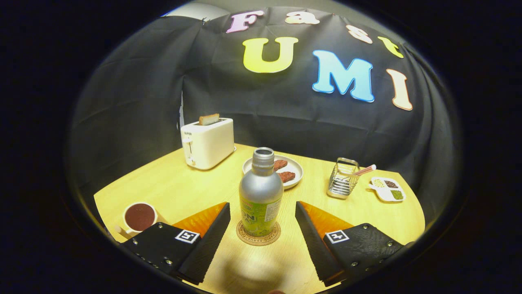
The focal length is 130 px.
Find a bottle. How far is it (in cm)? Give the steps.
Location: (261, 193)
Endpoints: (239, 192), (283, 192)
Size in pixels = 283 − 239 = 44 px
Actual size ≈ 5.4 cm
Depth = focal length × actual size ÷ size in pixels = 130 × 5.4 ÷ 44 = 16.0 cm
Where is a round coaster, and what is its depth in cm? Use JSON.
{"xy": [258, 239], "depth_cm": 20.7}
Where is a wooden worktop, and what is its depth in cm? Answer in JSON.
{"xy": [175, 183], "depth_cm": 35.9}
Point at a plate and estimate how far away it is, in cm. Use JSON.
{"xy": [295, 168], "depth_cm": 43.9}
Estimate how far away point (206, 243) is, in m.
0.07
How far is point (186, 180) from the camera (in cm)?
38.0
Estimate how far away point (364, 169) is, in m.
0.25
